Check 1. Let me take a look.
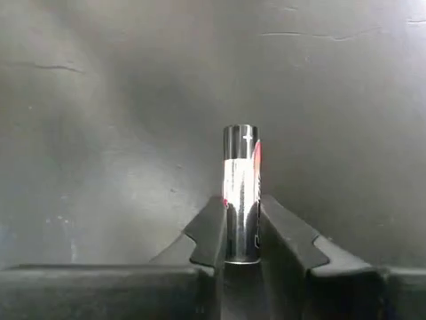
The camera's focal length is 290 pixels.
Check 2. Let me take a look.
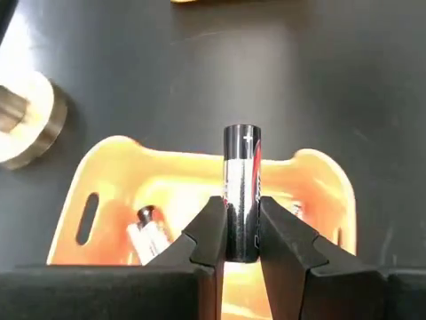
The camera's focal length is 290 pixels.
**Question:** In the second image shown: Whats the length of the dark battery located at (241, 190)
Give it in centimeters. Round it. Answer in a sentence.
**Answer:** I'd say 5 centimeters.

